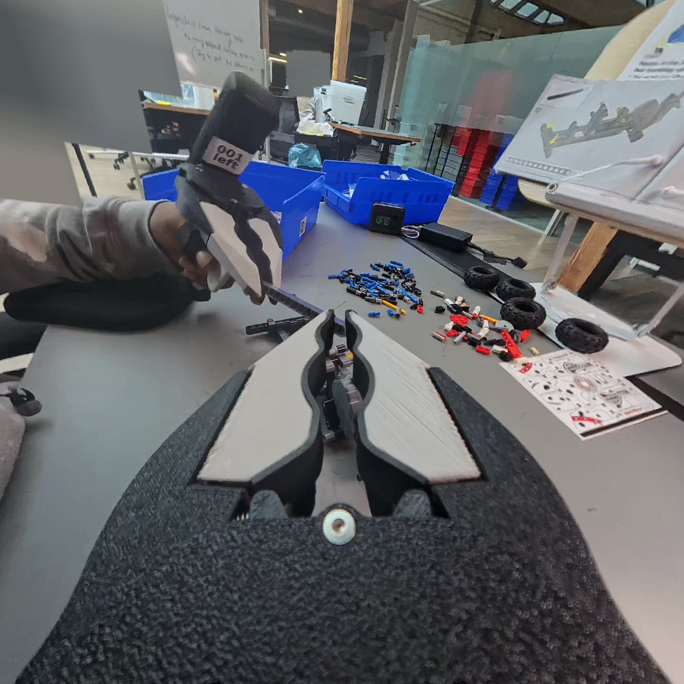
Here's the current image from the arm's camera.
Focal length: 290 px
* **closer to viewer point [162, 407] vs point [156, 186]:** Point [162, 407].
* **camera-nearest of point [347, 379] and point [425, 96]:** Point [347, 379].
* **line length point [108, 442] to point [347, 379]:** 7.2 inches.
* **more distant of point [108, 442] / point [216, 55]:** Point [216, 55].
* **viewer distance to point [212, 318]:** 13.6 inches.
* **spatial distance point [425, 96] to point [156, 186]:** 245.2 inches.
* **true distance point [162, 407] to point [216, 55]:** 100.8 inches.
